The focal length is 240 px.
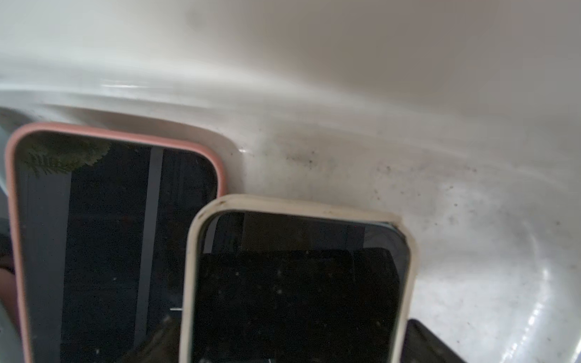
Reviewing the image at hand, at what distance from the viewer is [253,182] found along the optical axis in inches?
4.07

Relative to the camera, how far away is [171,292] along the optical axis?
0.331ft

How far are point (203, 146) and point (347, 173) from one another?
0.057 metres

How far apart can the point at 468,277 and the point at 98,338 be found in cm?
16.3

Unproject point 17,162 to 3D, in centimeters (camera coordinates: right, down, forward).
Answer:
(-9.5, -0.6, 8.3)

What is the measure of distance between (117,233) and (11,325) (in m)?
0.079

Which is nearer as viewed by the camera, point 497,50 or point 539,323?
point 497,50

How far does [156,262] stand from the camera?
9.7 centimetres

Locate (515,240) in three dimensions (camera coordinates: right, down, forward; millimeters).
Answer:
(89, 22, 93)

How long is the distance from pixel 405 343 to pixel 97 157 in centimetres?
13.0

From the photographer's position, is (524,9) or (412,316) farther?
(412,316)

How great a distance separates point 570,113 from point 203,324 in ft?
0.445

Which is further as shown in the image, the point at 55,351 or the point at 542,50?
the point at 55,351

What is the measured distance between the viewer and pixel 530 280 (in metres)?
0.097

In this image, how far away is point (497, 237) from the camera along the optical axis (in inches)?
3.71

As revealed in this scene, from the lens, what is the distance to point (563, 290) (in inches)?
3.61

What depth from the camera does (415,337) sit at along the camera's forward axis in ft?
0.268

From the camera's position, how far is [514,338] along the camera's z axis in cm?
10.5

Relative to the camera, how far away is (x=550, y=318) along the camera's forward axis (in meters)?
0.097

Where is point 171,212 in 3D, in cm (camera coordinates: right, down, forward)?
(-4.7, 1.2, 9.3)

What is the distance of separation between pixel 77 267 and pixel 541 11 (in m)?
0.175
